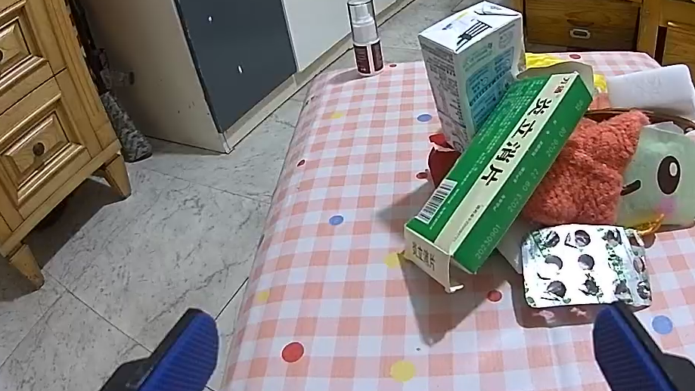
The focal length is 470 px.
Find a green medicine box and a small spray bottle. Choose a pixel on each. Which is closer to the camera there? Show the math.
Green medicine box: pixel (493, 173), depth ≈ 27.2 cm
Small spray bottle: pixel (362, 46), depth ≈ 55.3 cm
Comparison: 27.2 < 55.3
Closer to the camera: green medicine box
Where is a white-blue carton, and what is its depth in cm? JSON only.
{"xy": [467, 68], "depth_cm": 30.0}
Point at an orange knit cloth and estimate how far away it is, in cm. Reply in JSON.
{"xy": [588, 167], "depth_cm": 29.2}
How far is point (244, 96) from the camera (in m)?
1.27
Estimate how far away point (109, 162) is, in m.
1.07
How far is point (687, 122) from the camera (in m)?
0.33
